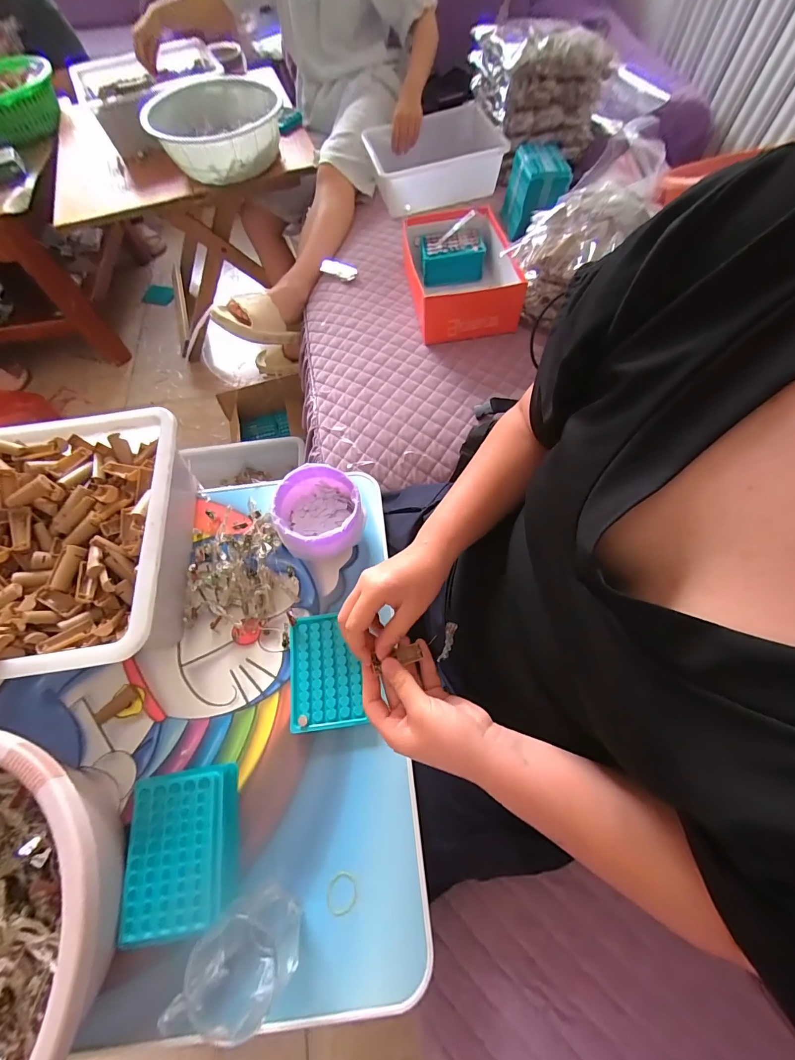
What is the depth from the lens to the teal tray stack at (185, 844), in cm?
38.1
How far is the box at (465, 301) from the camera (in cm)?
78.8
